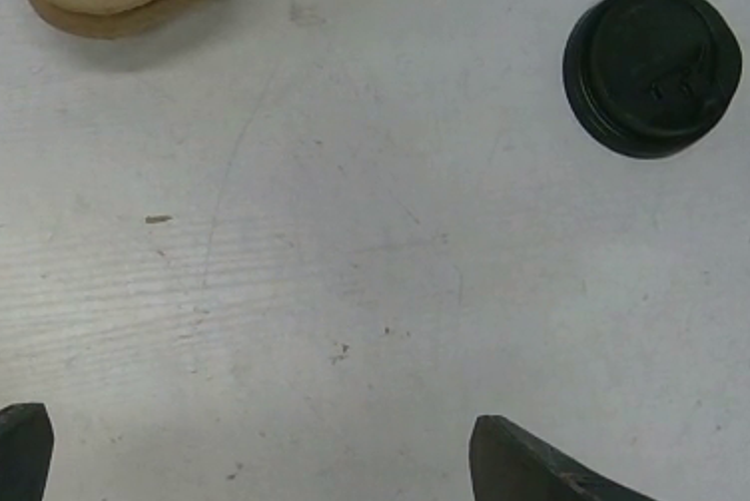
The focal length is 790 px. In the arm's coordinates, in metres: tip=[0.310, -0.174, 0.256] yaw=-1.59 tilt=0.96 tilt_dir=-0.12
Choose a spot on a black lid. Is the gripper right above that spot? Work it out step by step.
Black lid: pixel (653, 62)
Going straight down, the gripper lands at: (207, 403)
Gap right in the picture ≈ 0.227 m
Gap up in the picture ≈ 0.178 m
Picture right, in the arm's axes = (cos(yaw), sin(yaw)) = (cos(-1.59), sin(-1.59)) = (-0.019, -1.000)
Picture up, in the arm's axes = (-sin(yaw), cos(yaw)) = (1.000, -0.019)
Move = gap right × picture right + gap up × picture up = 0.227 × (-0.019, -1.000) + 0.178 × (1.000, -0.019) = (0.174, -0.230) m
Target = tip + move = (0.310, -0.174) + (0.174, -0.230) = (0.484, -0.404) m
Length of the move = √(0.174² + (-0.230)²) = 0.288 m
Lined up (within 0.02 m)? 0.288 ≥ 0.02, so no
